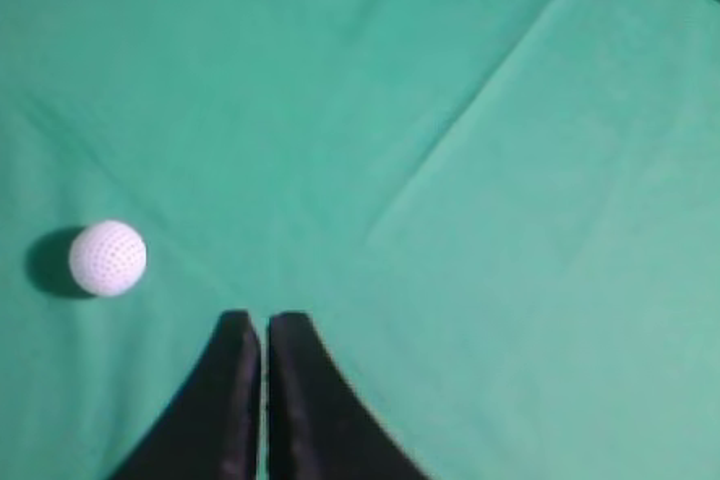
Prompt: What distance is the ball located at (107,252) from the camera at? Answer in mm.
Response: I'd estimate 424 mm.

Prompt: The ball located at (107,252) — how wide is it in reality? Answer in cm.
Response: About 4.1 cm.

